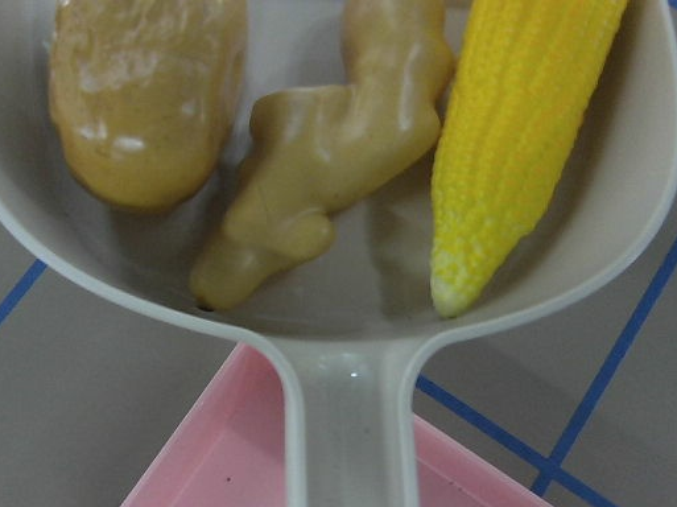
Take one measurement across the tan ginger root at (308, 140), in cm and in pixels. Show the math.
Physical span ≈ 4.3 cm
Endpoints: (262, 98), (367, 194)
Apparent span = √((367 - 262)² + (194 - 98)²) = 142 px
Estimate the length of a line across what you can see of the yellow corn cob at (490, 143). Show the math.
Physical span ≈ 3.7 cm
Endpoints: (444, 128), (562, 167)
Apparent span = √((562 - 444)² + (167 - 128)²) = 124 px
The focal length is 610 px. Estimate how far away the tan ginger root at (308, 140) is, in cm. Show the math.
Distance from the camera = focal length × physical span / apparent span = 610 × 4.3 / 142 = 18.5 cm
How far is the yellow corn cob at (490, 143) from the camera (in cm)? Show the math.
Distance from the camera = focal length × physical span / apparent span = 610 × 3.7 / 124 = 18.2 cm
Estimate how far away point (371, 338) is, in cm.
14.7
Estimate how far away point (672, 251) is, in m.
0.478
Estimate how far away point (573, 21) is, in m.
0.167
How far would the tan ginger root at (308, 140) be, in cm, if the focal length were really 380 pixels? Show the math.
Distance from the camera = focal length × physical span / apparent span = 380 × 4.3 / 142 = 11.5 cm
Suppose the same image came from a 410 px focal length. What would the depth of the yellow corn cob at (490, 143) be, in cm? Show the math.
Distance from the camera = focal length × physical span / apparent span = 410 × 3.7 / 124 = 12.2 cm
